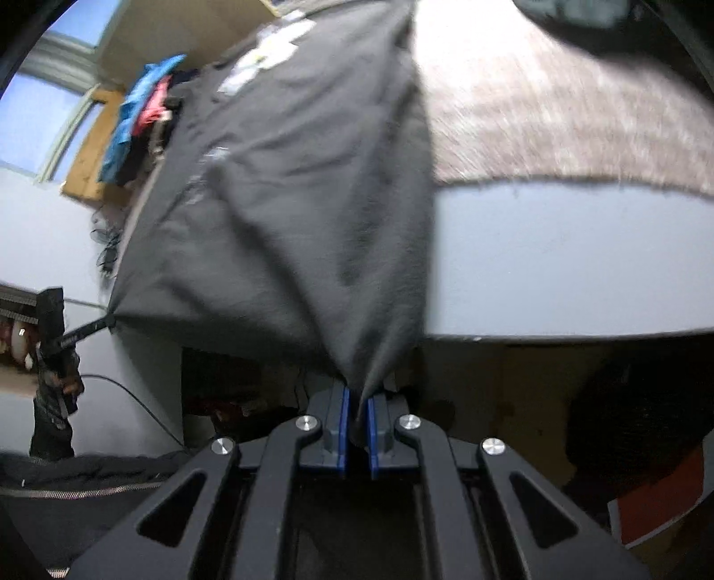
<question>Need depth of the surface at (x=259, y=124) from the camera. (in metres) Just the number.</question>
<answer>0.200</answer>
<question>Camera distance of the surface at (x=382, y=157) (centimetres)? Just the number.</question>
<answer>12.8</answer>
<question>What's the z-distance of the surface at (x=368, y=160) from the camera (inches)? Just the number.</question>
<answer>5.1</answer>
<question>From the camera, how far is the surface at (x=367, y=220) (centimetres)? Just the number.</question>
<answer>12.9</answer>
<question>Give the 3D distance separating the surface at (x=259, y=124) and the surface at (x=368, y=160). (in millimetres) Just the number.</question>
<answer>143</answer>
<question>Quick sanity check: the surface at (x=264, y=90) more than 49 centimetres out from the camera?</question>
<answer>No</answer>
